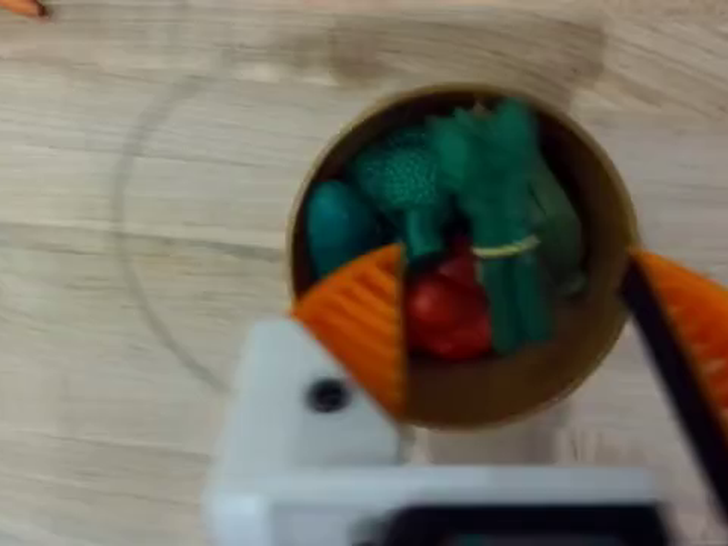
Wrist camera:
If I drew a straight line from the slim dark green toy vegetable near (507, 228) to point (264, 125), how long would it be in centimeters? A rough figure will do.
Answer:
17 cm.
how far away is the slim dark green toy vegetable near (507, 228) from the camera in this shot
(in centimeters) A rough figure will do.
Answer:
23 cm.
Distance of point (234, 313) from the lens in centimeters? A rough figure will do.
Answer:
33 cm.
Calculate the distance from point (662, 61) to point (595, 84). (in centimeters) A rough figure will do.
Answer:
4 cm.
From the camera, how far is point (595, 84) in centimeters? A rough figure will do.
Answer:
31 cm.
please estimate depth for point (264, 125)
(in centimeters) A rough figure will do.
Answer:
32 cm.
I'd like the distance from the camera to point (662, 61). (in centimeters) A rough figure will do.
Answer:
30 cm.
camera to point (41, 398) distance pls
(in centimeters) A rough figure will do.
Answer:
34 cm.
